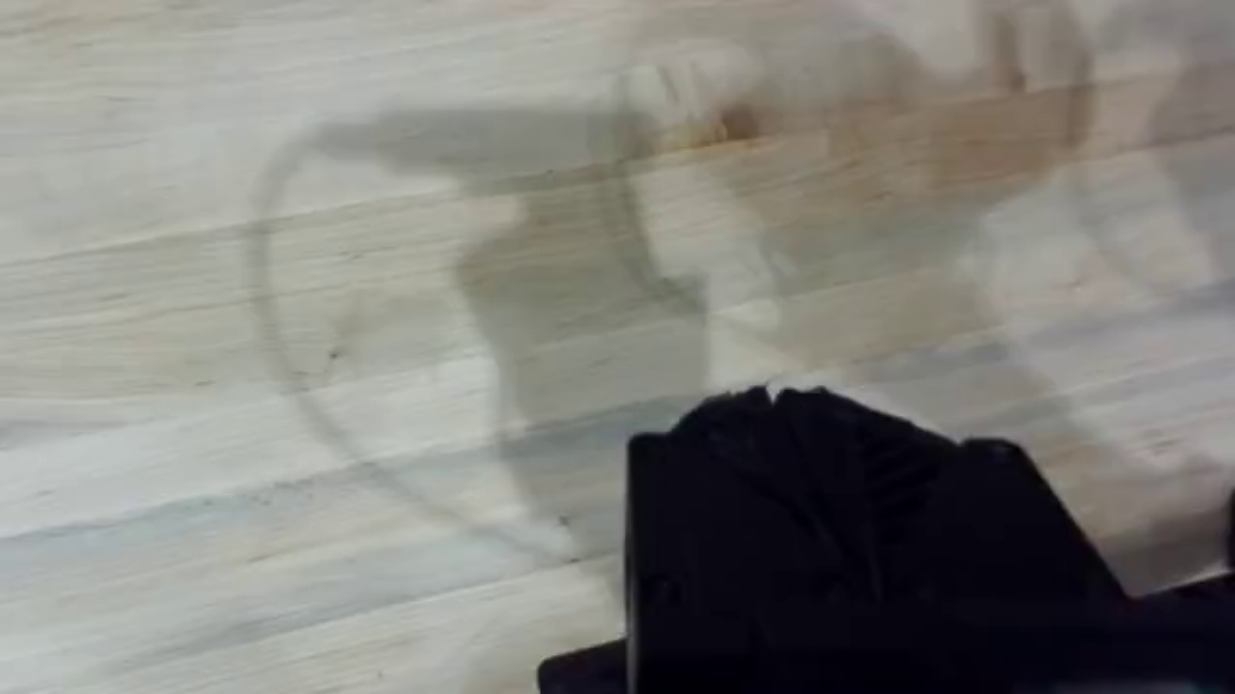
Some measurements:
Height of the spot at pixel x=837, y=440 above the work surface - 266 millimeters
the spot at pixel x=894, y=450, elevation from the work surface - 272 millimeters
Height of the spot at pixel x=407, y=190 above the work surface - 0 millimeters
